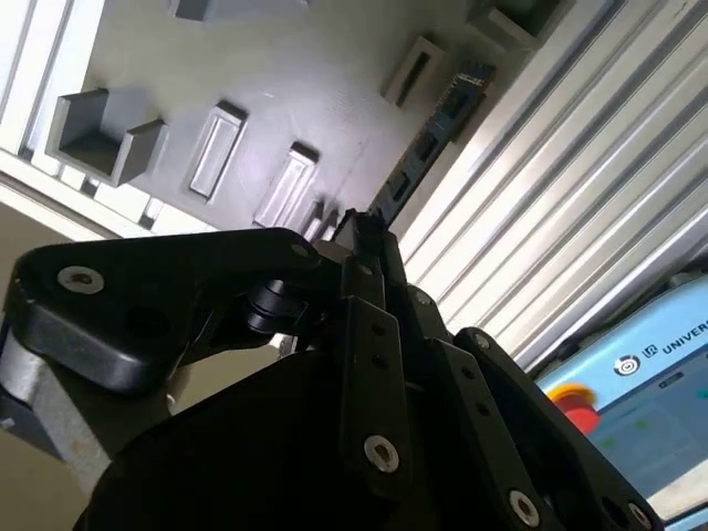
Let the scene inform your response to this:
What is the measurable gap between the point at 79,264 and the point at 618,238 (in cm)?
31.5

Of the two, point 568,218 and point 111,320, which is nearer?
point 111,320

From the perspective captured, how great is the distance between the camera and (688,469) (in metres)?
0.351

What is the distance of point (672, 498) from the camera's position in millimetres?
368

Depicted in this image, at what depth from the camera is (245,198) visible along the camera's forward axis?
27.3 cm

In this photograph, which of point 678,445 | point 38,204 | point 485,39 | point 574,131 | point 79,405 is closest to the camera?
point 79,405

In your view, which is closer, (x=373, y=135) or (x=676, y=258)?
(x=373, y=135)

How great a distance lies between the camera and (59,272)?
0.232 ft

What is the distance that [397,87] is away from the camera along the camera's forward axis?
0.241 meters

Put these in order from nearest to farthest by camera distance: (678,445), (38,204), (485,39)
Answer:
(485,39) → (38,204) → (678,445)

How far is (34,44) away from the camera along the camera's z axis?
0.241 m

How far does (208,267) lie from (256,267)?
1.0 centimetres

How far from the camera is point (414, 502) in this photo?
6.4cm

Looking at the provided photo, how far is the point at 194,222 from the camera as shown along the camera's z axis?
11.35 inches

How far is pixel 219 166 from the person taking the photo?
26.0 cm

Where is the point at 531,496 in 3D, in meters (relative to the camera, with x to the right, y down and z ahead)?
(0.027, 0.035, 0.066)

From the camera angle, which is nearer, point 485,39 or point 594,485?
point 594,485

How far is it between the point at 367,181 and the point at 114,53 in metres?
0.157

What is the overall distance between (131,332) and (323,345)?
0.041 meters

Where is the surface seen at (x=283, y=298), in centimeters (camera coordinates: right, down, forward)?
(-1.6, 0.8, 10.4)

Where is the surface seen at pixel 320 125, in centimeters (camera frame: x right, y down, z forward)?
(-1.9, -8.1, 25.3)

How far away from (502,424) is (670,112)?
266mm

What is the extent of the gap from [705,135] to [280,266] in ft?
0.960
